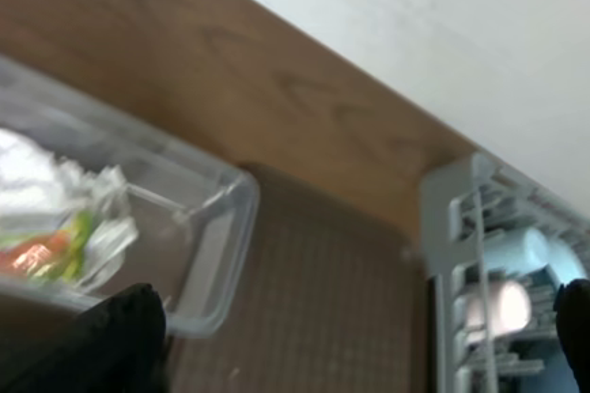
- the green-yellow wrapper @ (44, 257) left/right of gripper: left
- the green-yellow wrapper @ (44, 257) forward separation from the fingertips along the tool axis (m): 0.169
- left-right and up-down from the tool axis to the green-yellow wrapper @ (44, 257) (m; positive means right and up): -0.218, -0.130
